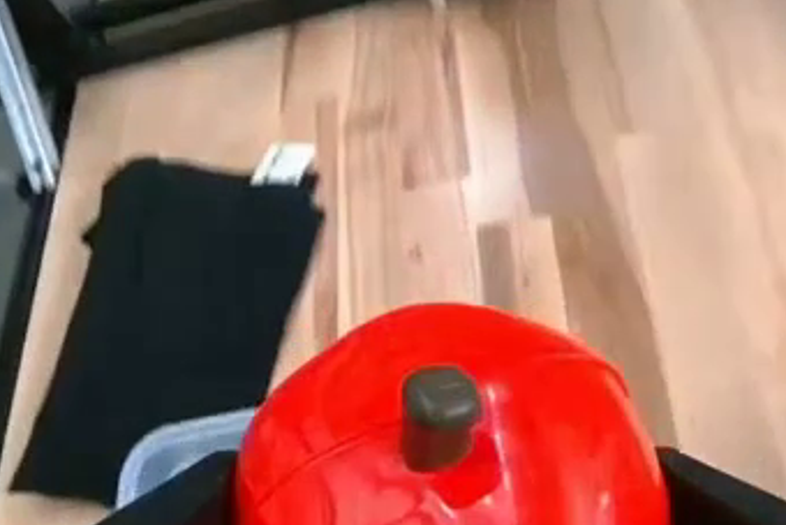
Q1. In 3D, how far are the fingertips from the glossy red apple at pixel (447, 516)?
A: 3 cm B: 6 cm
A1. A

